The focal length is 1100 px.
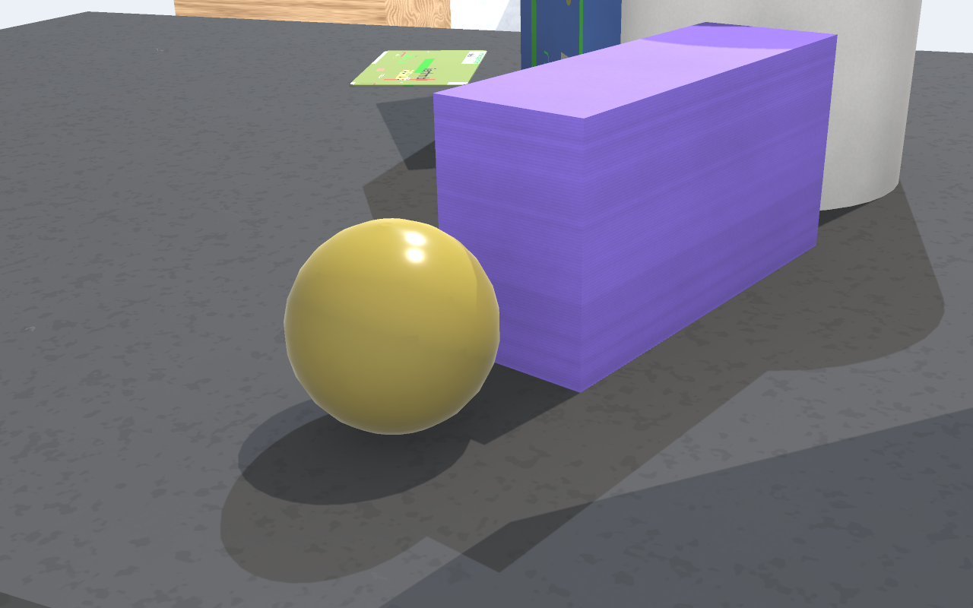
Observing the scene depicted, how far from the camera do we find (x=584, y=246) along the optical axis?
0.21 meters

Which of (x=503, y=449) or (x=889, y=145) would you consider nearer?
(x=503, y=449)

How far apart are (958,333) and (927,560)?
0.293 ft

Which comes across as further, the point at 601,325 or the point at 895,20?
the point at 895,20

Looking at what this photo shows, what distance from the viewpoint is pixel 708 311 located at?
0.26 meters

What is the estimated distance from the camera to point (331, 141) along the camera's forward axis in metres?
0.41

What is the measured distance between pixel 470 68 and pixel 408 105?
7.6cm

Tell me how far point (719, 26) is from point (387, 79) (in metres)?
0.25

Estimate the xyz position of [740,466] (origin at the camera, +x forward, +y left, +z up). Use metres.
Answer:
(0.193, -0.045, -0.029)

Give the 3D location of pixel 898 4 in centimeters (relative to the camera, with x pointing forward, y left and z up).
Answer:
(30.8, -11.6, 8.4)

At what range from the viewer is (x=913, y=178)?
0.35 m

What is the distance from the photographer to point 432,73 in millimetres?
518

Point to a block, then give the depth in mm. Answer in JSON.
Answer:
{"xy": [634, 186], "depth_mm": 217}

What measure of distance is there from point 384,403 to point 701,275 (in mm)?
92

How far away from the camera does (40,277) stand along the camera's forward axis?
286 millimetres

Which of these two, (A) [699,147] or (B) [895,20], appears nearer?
(A) [699,147]

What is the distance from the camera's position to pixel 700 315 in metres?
0.25

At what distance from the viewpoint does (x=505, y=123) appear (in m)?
0.21

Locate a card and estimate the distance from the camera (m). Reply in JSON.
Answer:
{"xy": [421, 68], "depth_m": 0.529}
